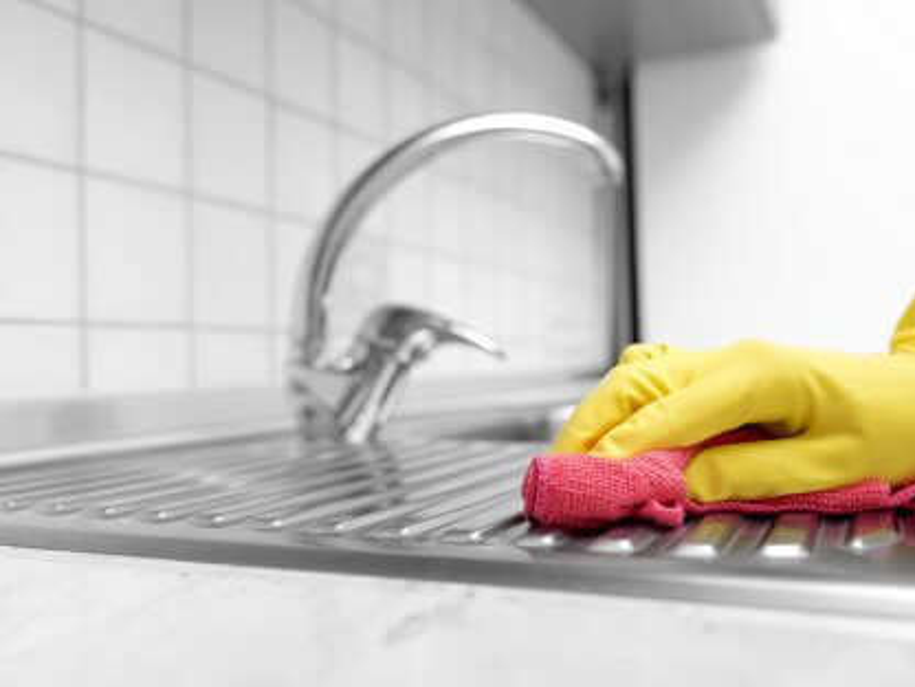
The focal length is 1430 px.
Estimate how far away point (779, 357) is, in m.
0.642
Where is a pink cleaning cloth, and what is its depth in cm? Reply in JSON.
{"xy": [669, 498], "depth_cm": 62.6}
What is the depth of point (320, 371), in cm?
104.5
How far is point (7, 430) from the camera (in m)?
0.886
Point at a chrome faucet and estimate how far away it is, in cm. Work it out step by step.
Location: (394, 329)
Edge pixels: (302, 426), (517, 113)
Size in pixels = √((517 − 302)² + (426 − 113)²) = 380 px
Actual size ≈ 27.8 cm
Depth = focal length × actual size ÷ size in pixels = 1430 × 27.8 ÷ 380 = 104.6 cm
